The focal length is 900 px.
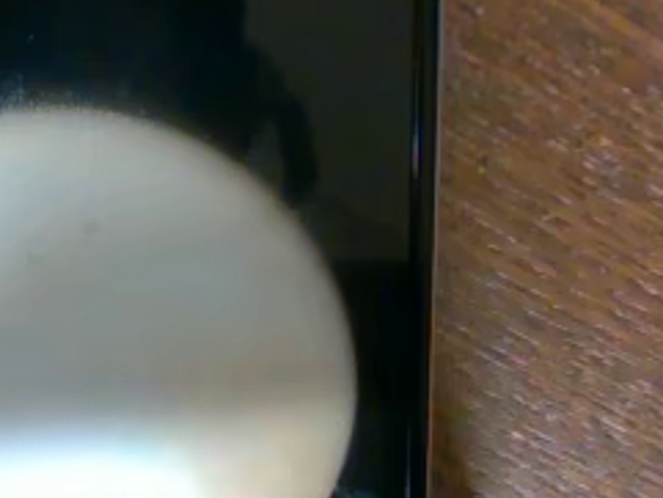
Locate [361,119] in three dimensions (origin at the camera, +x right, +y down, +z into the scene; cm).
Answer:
(0.2, -1.1, 8.4)

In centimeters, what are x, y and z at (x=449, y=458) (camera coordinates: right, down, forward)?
(1.3, 2.4, 10.5)

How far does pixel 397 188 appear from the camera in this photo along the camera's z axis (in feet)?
0.283

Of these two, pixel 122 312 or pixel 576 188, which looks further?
pixel 576 188

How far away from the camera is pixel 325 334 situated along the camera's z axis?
8.5 centimetres

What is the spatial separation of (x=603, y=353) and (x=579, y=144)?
0.078ft

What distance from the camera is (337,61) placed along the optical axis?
8.2 cm

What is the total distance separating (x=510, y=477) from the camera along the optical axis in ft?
0.354

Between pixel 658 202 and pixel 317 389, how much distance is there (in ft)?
0.144

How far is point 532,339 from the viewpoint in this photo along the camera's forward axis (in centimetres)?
10.5

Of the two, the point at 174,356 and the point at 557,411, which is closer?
the point at 174,356

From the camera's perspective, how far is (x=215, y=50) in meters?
0.078

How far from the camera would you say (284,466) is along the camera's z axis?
0.282 feet

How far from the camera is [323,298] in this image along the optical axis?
85 mm

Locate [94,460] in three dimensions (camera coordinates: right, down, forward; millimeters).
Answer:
(-21, 19, 79)

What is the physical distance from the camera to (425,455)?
3.77 inches

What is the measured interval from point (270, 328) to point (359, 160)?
17mm

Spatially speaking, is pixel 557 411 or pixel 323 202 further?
pixel 557 411

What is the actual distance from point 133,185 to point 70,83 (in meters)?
0.010
